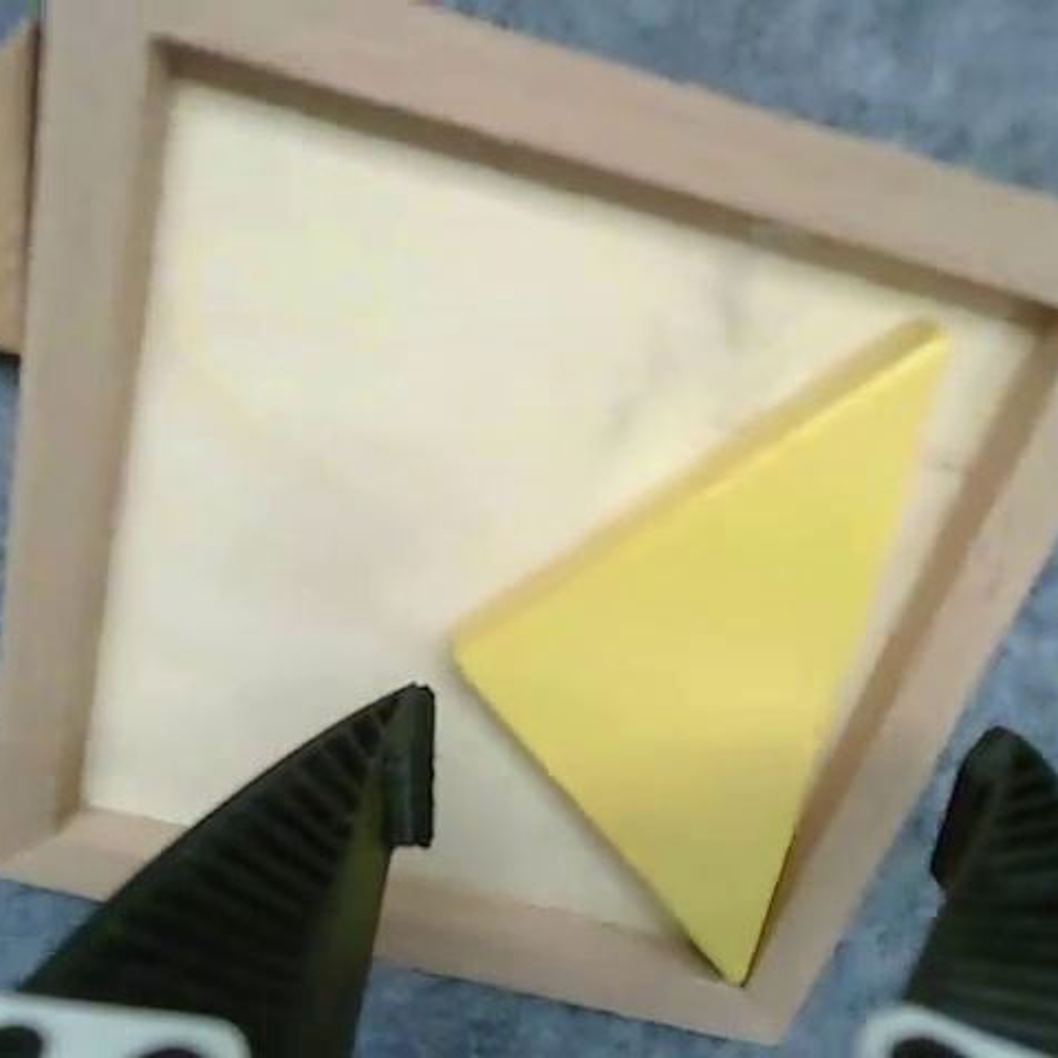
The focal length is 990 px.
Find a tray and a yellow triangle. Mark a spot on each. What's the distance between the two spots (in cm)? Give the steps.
Tray: pixel (82, 441), depth ≈ 11.8 cm
Yellow triangle: pixel (721, 662), depth ≈ 12.4 cm
Gap across the image ≈ 8.2 cm
Depth gap = 12.4 - 11.8 = 0.6 cm
Distance = √(gap across the image² + depth gap²) = √(8.2² + 0.6²) = 8.2 cm
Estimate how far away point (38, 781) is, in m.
0.134
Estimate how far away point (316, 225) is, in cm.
11.2
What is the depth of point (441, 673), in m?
0.134
